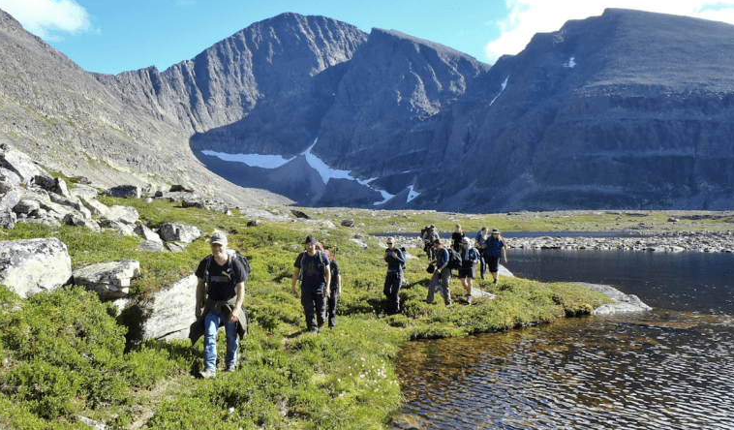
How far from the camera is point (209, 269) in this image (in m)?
9.96

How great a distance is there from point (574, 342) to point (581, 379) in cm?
432

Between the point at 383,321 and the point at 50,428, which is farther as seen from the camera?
the point at 383,321

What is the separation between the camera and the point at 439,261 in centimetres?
2028

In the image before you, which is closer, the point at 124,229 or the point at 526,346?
the point at 526,346

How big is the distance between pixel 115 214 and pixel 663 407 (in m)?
29.7

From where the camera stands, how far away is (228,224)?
126 feet

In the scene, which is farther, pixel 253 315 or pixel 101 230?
pixel 101 230

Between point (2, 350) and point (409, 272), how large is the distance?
790 inches

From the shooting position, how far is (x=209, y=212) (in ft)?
145

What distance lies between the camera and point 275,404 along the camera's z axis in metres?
9.57

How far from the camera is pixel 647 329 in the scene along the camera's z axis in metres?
18.4

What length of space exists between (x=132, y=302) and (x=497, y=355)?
1213 centimetres

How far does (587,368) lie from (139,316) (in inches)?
542

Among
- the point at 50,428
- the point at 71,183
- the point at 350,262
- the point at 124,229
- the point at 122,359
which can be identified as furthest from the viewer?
the point at 71,183

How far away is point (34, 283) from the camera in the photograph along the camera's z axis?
9.86 m

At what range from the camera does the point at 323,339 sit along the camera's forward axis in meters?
13.8

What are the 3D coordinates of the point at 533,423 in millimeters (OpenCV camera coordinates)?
(4023, 5061, 9802)

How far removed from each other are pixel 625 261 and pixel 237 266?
185 feet

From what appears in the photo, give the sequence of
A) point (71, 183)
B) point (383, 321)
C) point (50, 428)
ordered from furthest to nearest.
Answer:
point (71, 183) > point (383, 321) > point (50, 428)

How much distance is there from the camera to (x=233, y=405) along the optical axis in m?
8.95

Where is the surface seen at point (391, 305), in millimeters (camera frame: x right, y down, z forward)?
(1201, 4416, 19685)

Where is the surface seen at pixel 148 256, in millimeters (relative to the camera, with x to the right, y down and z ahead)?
(-8182, 1551, 15163)
